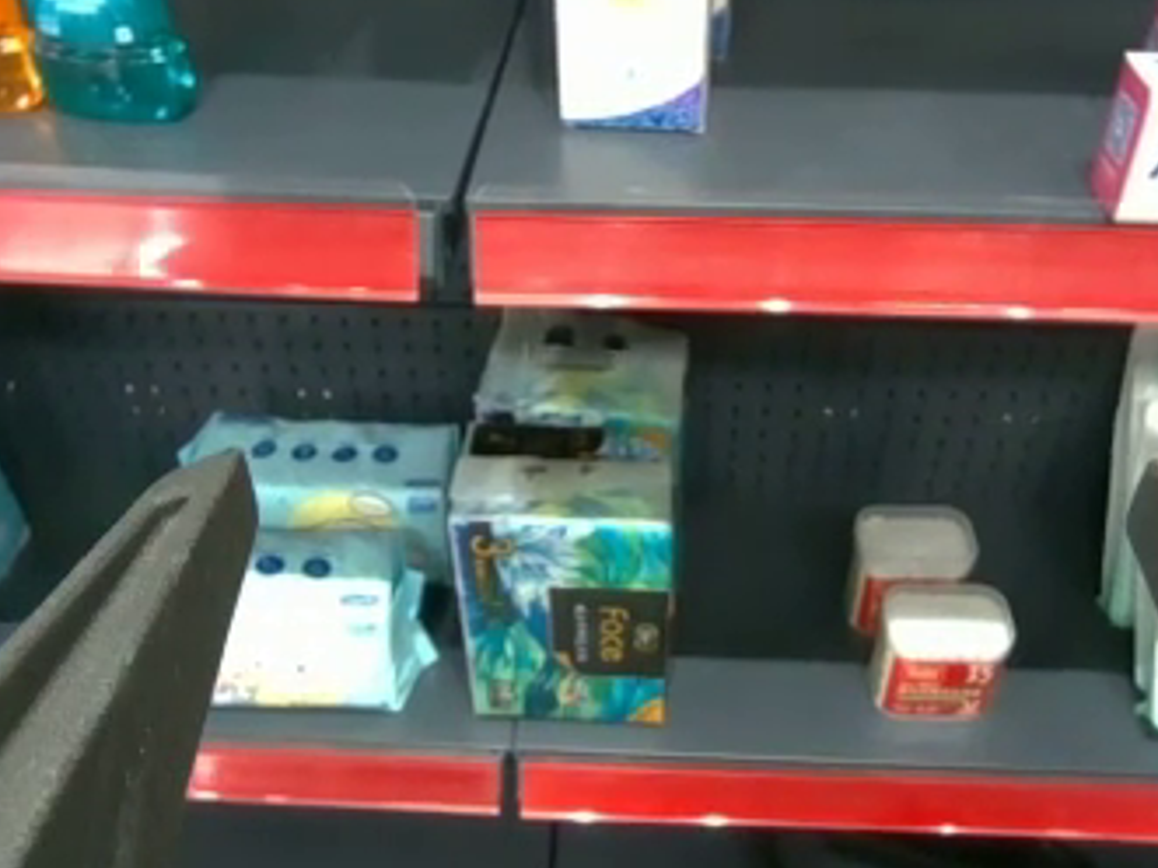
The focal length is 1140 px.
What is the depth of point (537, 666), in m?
0.74
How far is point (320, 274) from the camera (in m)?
0.50
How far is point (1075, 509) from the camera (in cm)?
95.6
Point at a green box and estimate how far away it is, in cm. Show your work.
Location: (572, 544)
Opposite edges: (456, 574), (673, 574)
Apparent size = 673 - 456 = 217 px
Actual size: about 13.0 cm
Distance from the camera = focal length * actual size / apparent size = 1140 * 13.0 / 217 = 68.3 cm
